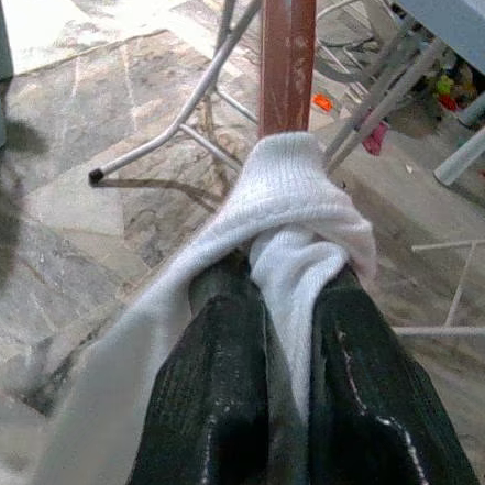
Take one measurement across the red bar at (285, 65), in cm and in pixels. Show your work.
Actual span ≈ 1.3 cm
Edges: (260, 64), (313, 67)
Span in the image = sqrt((313 - 260)^2 + (67 - 64)^2) = 53 px
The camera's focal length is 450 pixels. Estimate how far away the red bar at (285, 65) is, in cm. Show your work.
Depth = focal length * actual span / span in the image = 450 * 1.3 / 53 = 11.0 cm
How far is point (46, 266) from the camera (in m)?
0.90
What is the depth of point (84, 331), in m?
0.86
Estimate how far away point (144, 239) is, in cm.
101.9
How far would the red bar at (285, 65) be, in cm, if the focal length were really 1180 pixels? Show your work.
Depth = focal length * actual span / span in the image = 1180 * 1.3 / 53 = 28.9 cm
